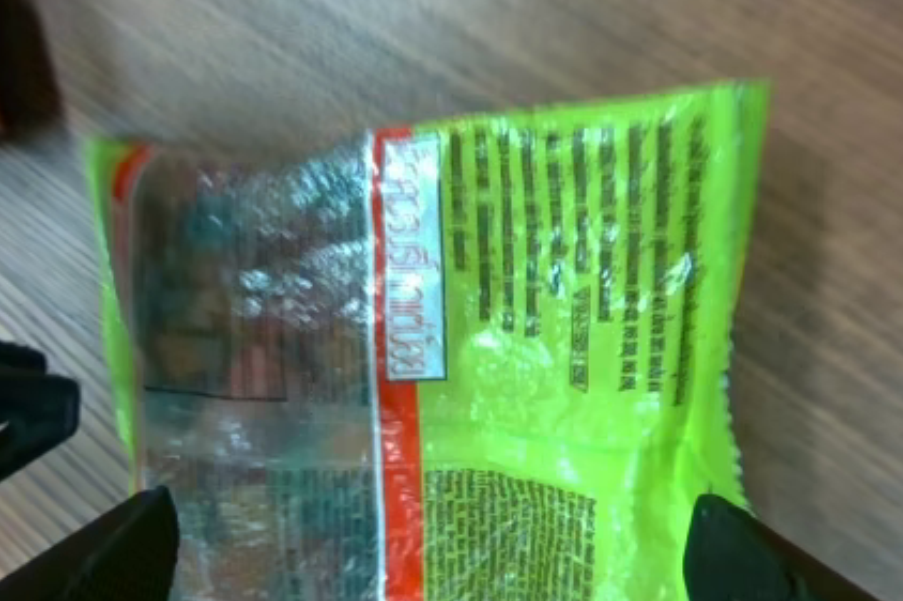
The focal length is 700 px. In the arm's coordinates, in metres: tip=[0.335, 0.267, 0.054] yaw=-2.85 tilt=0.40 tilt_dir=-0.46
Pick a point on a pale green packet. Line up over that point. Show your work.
Pale green packet: at (420, 315)
Going straight down, the gripper lands at: (501, 407)
Offset right in the picture: about -0.017 m
Offset up in the picture: about 0.018 m
Picture right, in the arm's axes = (cos(yaw), sin(yaw)) = (cos(-2.85), sin(-2.85)) = (-0.958, -0.287)
Picture up, in the arm's axes = (-sin(yaw), cos(yaw)) = (0.287, -0.958)
Move = offset right * picture right + offset up * picture up = -0.017 * (-0.958, -0.287) + 0.018 * (0.287, -0.958) = (0.021, -0.012) m
Goal = tip + move = (0.335, 0.267) + (0.021, -0.012) = (0.356, 0.255) m
Length of the move = sqrt(0.021^2 + (-0.012)^2) = 0.024 m
Already lined up (within 0.02 m)? 0.024 >= 0.02, so no
